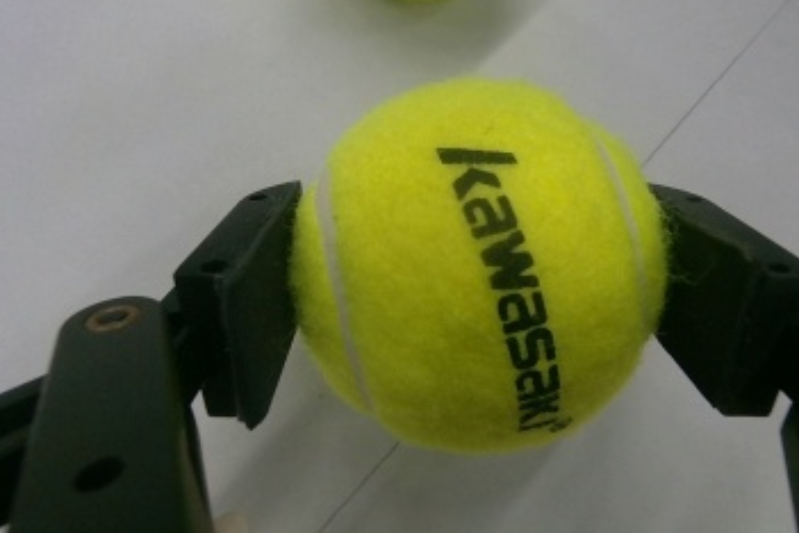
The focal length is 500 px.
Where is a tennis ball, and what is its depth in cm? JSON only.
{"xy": [479, 258], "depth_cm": 7.4}
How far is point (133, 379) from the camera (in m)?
0.061
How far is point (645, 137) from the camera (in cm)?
16.2
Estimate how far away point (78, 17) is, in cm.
14.2
